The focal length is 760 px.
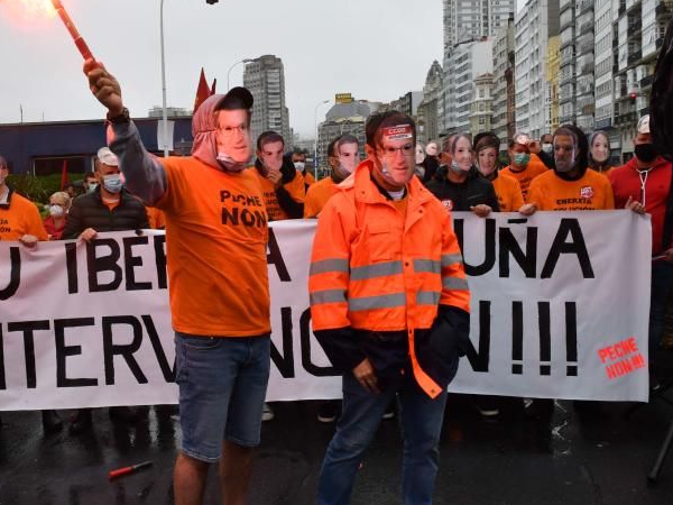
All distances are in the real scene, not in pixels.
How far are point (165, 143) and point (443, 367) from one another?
18.0 m

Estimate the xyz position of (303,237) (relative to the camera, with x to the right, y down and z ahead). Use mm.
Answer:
(-258, -117, 5877)

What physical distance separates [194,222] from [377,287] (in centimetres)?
87

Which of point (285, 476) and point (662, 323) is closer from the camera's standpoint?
point (285, 476)

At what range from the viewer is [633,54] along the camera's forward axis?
7691 cm

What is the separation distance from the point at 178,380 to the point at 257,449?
1.92 metres

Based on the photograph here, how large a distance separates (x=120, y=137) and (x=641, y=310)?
14.0ft

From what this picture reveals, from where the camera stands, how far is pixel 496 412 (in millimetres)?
5914

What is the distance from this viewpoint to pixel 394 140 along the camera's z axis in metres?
3.58

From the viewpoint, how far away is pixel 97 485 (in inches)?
184

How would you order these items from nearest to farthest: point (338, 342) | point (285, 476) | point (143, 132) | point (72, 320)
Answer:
point (338, 342) < point (285, 476) < point (72, 320) < point (143, 132)

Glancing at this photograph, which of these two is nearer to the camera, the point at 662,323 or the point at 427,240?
the point at 427,240

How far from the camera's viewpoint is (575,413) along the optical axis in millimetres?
6023

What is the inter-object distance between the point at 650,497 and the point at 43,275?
436cm

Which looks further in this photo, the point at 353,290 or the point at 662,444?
the point at 662,444

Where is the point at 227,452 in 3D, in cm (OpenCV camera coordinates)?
(-54, 98, 370)

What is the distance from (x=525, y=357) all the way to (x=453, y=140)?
5.77 ft

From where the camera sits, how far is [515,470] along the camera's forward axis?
15.9 feet

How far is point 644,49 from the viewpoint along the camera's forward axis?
70.5 metres

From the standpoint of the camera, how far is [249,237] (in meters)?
3.50

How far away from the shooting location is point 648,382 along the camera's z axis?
5901 millimetres

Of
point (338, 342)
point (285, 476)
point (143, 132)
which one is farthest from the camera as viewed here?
point (143, 132)

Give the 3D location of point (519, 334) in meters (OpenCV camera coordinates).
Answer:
(1.35, 0.61, 5.83)
